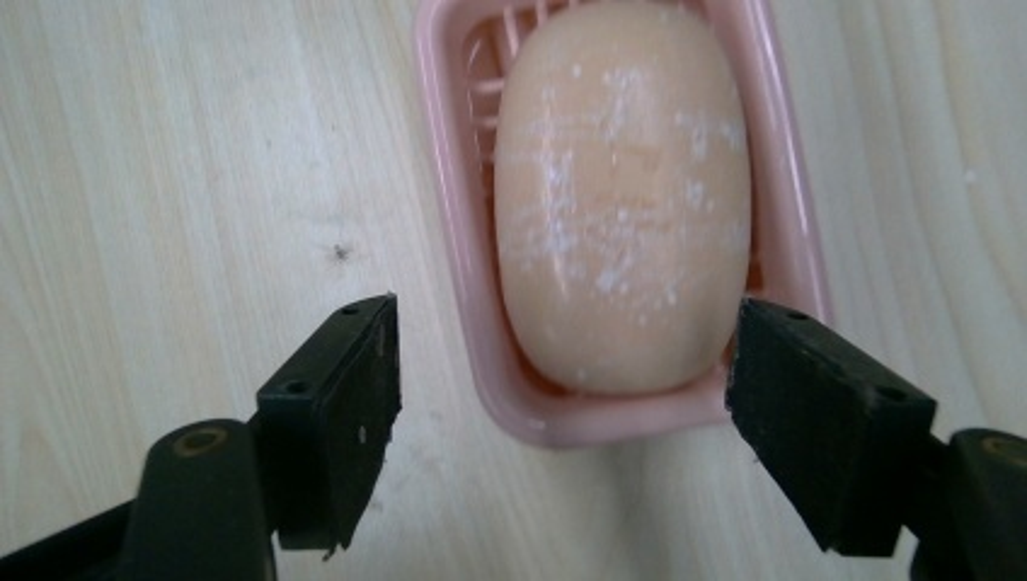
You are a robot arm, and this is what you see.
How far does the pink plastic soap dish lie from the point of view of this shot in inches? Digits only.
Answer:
5.1
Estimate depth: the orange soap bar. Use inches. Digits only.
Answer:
4.5
